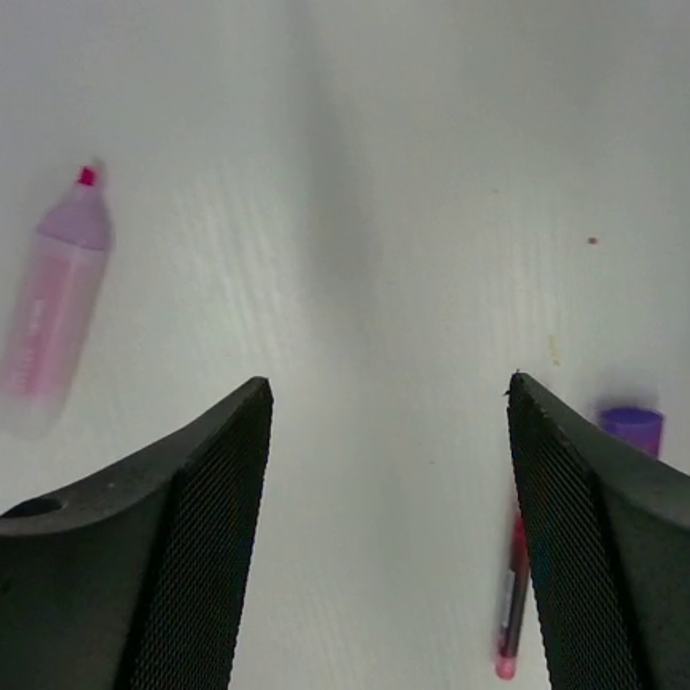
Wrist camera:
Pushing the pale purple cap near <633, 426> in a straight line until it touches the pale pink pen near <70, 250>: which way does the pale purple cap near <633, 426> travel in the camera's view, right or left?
Left
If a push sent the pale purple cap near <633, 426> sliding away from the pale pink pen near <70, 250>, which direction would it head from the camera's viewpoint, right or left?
Right
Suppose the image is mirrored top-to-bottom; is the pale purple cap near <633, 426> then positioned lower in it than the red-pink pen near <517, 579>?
Yes
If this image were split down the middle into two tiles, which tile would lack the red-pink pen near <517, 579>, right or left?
Left
